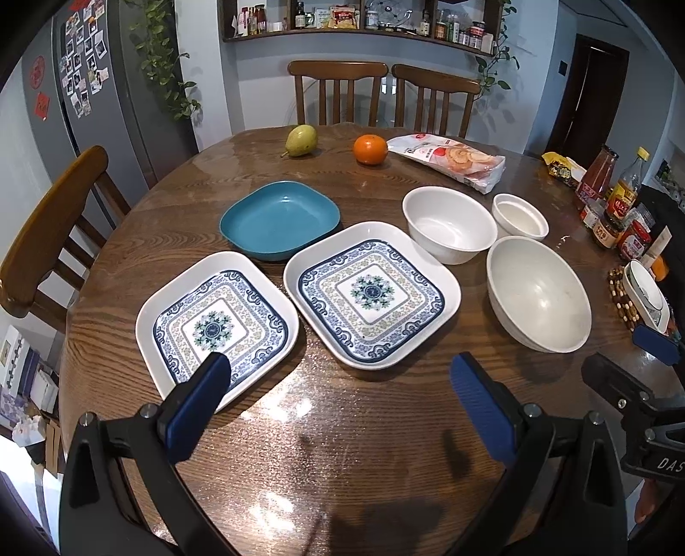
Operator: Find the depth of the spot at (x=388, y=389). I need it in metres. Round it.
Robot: The camera is 0.20m from the spot at (x=388, y=389).
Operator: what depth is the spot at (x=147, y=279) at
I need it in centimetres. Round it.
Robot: 27cm from the camera.
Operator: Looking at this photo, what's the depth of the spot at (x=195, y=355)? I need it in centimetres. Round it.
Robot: The spot at (x=195, y=355) sits about 21cm away.
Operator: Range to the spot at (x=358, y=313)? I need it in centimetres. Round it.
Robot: Around 25cm.
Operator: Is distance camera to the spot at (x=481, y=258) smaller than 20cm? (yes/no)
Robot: no
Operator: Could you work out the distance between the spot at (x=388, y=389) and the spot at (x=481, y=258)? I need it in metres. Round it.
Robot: I'd say 0.21m.
